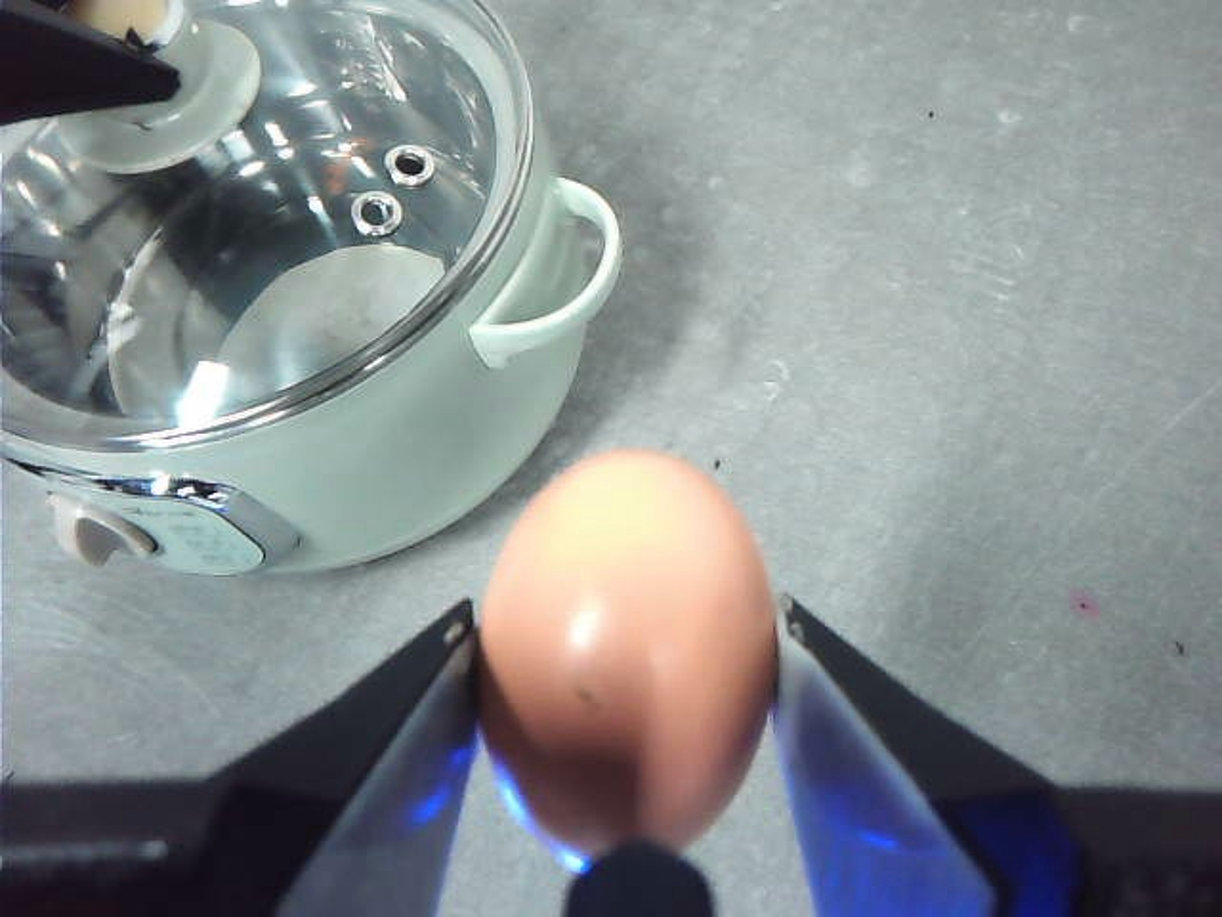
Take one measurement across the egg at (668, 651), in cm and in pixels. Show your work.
Physical size ~ 4.0 cm
Opposite edges: (478, 657), (775, 648)
Size in pixels = sqrt((775 - 478)**2 + (657 - 648)**2) = 297 px
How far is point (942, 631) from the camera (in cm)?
35.0
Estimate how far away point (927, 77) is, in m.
0.485
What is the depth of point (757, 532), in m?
0.377
